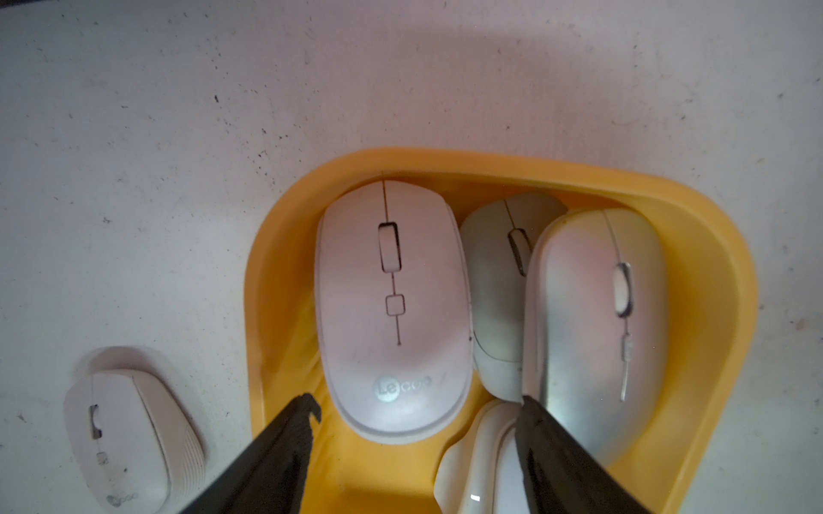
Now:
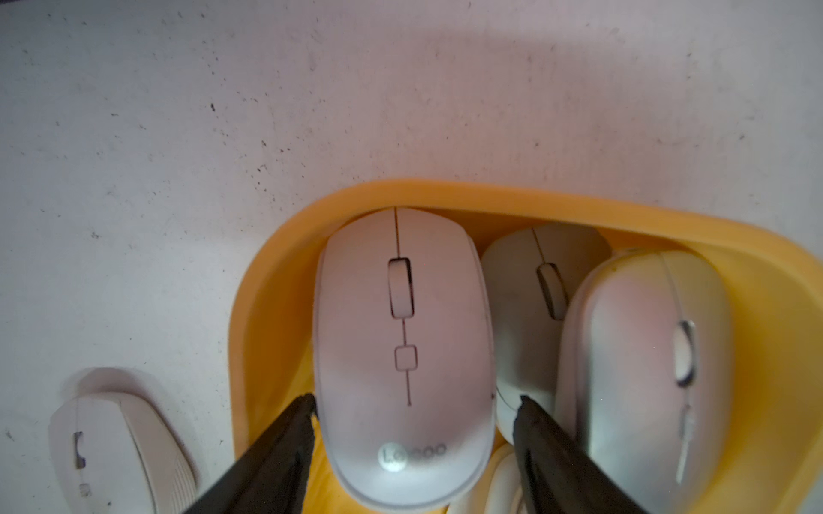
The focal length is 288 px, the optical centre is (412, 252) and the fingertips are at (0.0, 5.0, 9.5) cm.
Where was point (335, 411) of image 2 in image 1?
[336, 352]
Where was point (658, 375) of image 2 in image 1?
[602, 308]
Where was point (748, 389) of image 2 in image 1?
[679, 321]
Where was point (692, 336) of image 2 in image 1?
[629, 275]
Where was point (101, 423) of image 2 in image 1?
[116, 396]
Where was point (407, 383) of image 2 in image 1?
[397, 326]
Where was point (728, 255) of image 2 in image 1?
[654, 207]
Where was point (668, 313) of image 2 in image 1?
[609, 257]
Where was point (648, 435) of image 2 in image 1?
[596, 359]
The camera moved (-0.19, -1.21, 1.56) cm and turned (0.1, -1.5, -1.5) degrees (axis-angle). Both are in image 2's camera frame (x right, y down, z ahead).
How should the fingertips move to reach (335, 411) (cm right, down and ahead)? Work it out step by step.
In image 1: (336, 352)
Lens distortion: small
With the camera's turn undone = (336, 352) rotated by (-0.1, 1.5, 1.5) degrees = (341, 350)
Shift in y = 350 - 411 = -61 px
Pixels from centre = 350 - 252 = 98 px
Depth = (focal length * move down - pixels from centre * move ahead) / shift = (288 * (-1.21) - 98 * 1.56) / (-61) = (-348.48 - 152.88) / (-61) = -501.36 / (-61) = 8.2 cm
Right of the camera ≈ -2.2 cm
Down from the camera ≈ 4.2 cm
Offset = (right, down, depth) - fingertips = (-2.2, 4.2, 8.2) - (0.0, 5.0, 9.5) = (-2.2, -0.8, -1.3) cm
Between the fingers? maybe
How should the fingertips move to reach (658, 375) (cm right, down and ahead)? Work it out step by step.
In image 1: (602, 308)
Lens distortion: small
With the camera's turn undone = (602, 308) rotated by (-0.1, 1.5, 1.5) degrees = (612, 315)
Shift in y = 315 - 375 = -60 px
Pixels from centre = 315 - 252 = 63 px
Depth = (focal length * move down - pixels from centre * move ahead) / shift = (288 * (-1.21) - 63 * 1.56) / (-60) = (-348.48 - 98.28) / (-60) = -446.76 / (-60) = 7.4 cm
Right of the camera ≈ 6.4 cm
Down from the camera ≈ 3.0 cm
Offset = (right, down, depth) - fingertips = (6.4, 3.0, 7.4) - (0.0, 5.0, 9.5) = (6.4, -2.0, -2.1) cm
Between the fingers? no
